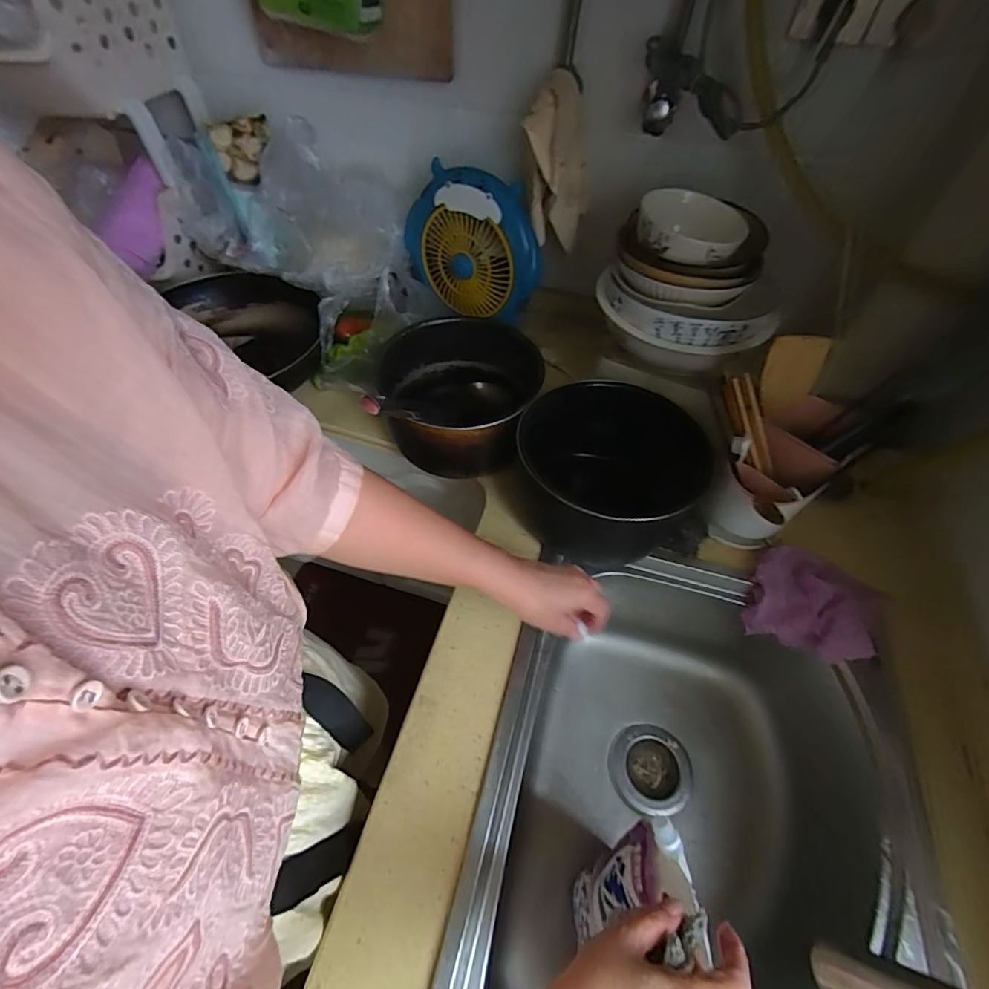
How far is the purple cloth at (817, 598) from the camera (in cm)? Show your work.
Endpoints: (746, 602), (876, 649)
True size ≈ 17.3 cm
Size in pixels = √((876 - 746)² + (649 - 602)²) = 138 px
Focal length ≈ 470 px
Distance from the camera = focal length · true size / size in pixels = 470 · 17.3 / 138 = 58.9 cm
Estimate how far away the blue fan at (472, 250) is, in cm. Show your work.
Endpoints: (470, 166), (470, 317)
True size ≈ 25.9 cm
Size in pixels = 317 - 166 = 151 px
Distance from the camera = focal length · true size / size in pixels = 470 · 25.9 / 151 = 80.6 cm
